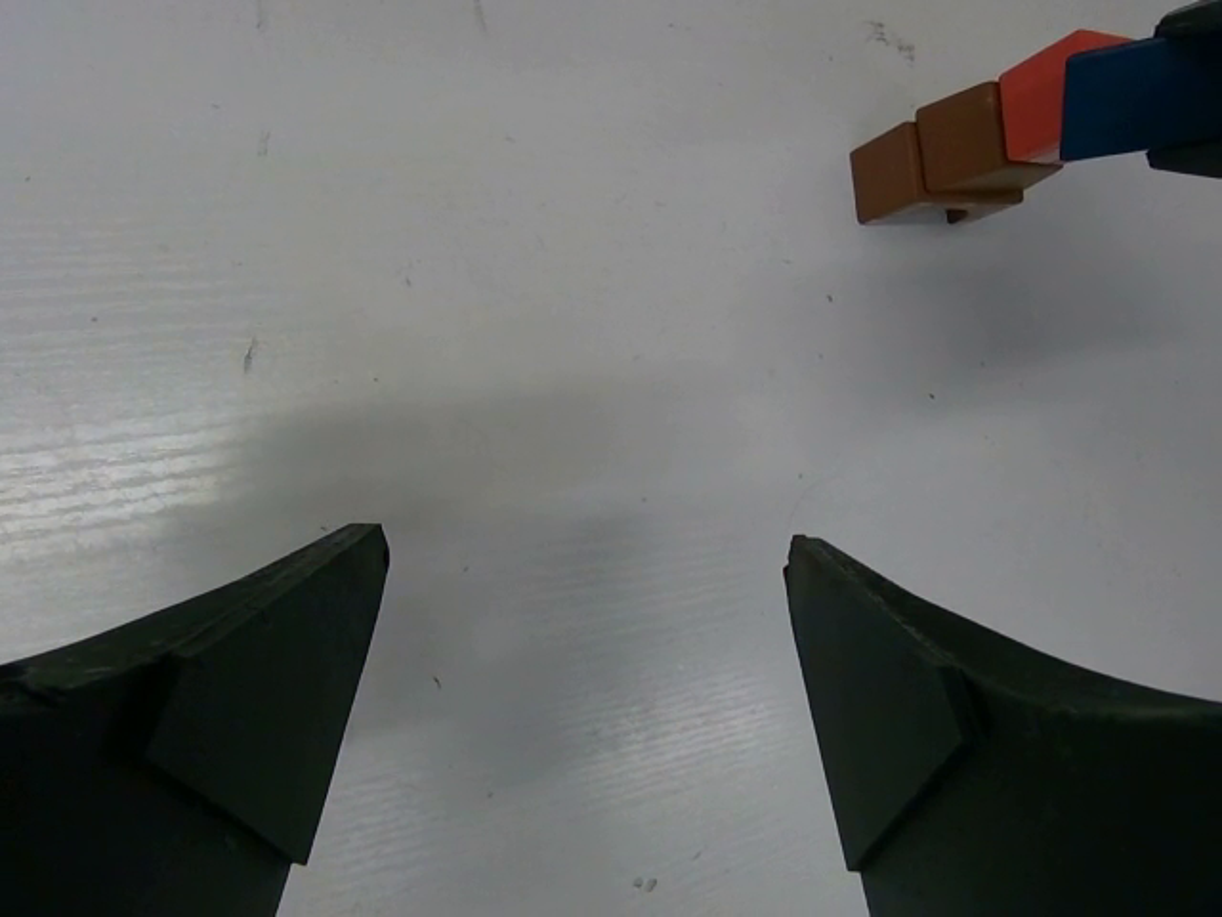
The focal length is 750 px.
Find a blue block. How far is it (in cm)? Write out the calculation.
Position in the image: (1148, 94)
Edge pixels: (1133, 43), (1148, 147)
Size in the image = sqrt((1148 - 1133)**2 + (147 - 43)**2) = 105 px
Physical size ~ 2.8 cm
Depth = focal length * physical size / size in the image = 750 * 2.8 / 105 = 20.0 cm
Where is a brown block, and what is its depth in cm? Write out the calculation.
Position in the image: (961, 132)
Edge pixels: (958, 92), (998, 189)
Size in the image = sqrt((998 - 958)**2 + (189 - 92)**2) = 105 px
Physical size ~ 3.8 cm
Depth = focal length * physical size / size in the image = 750 * 3.8 / 105 = 27.1 cm
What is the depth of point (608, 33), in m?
0.254
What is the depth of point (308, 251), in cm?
21.5
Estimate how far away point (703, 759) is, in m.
0.264
